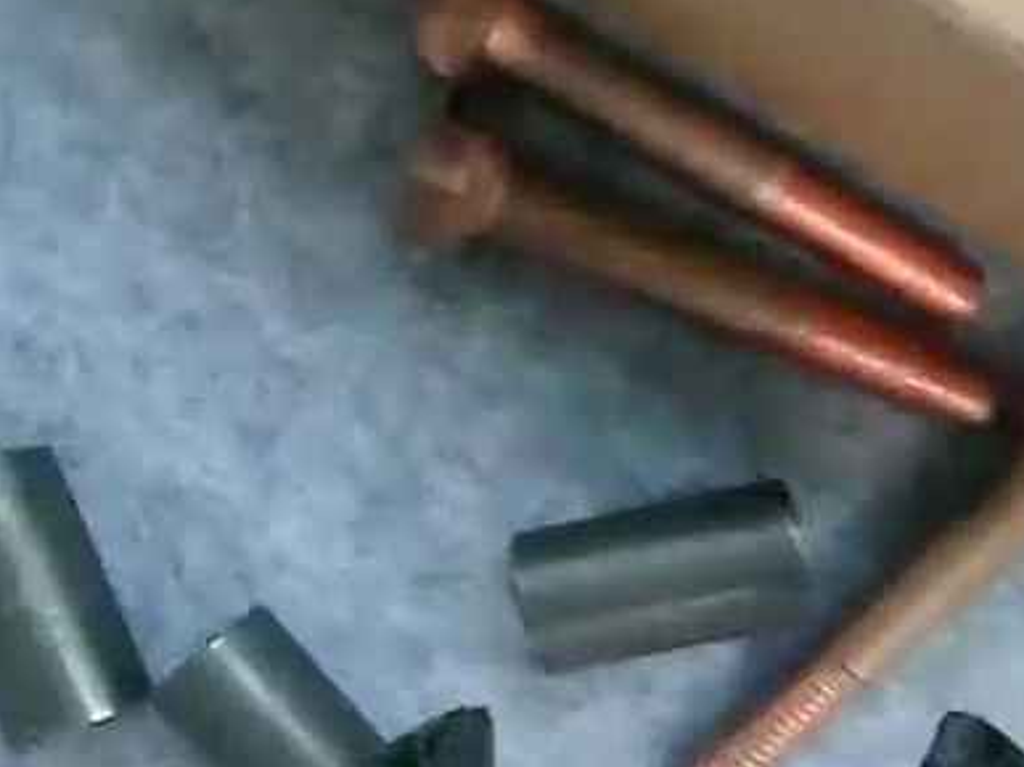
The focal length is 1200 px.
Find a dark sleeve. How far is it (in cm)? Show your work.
Pixel: (657, 575)
Opposite edges: (515, 602), (801, 549)
Apparent span = √((801 - 515)² + (602 - 549)²) = 291 px
Real span ≈ 3.3 cm
Distance = focal length × real span / apparent span = 1200 × 3.3 / 291 = 13.6 cm
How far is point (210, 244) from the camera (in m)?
0.143
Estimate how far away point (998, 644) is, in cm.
14.7
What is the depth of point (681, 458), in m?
0.145
